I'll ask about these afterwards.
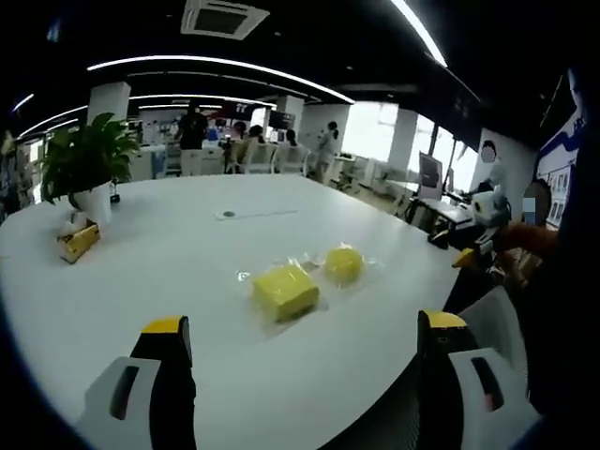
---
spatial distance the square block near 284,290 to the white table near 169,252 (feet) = 1
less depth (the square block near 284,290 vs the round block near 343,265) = square block
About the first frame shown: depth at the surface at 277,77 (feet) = 14
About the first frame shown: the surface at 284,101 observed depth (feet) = 19
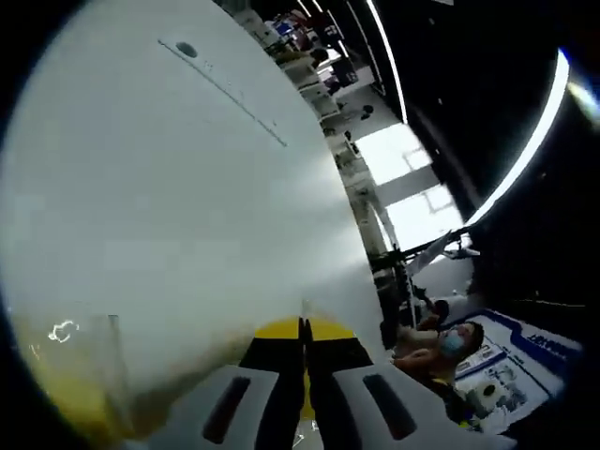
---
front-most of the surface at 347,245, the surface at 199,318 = surface at 199,318
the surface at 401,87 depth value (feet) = 12
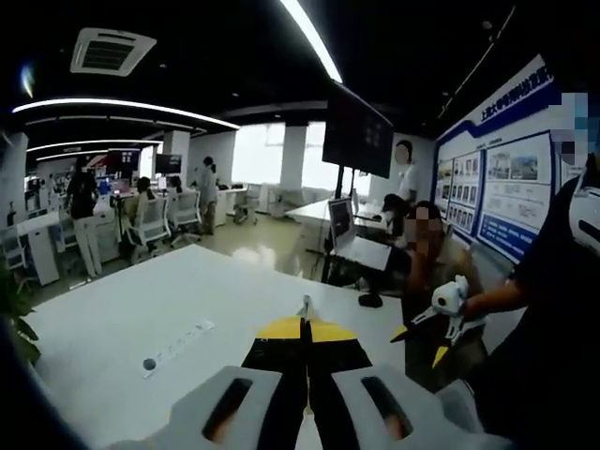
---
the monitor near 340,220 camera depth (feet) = 3
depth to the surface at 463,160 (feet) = 7
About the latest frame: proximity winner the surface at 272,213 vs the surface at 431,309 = surface at 431,309
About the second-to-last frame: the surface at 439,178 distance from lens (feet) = 13
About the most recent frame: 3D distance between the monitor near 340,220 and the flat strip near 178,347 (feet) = 3
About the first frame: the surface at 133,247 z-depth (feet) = 1
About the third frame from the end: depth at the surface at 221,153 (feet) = 10
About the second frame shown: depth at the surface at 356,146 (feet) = 16
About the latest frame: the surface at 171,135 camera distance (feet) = 16
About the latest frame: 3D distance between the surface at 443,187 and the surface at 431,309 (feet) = 12
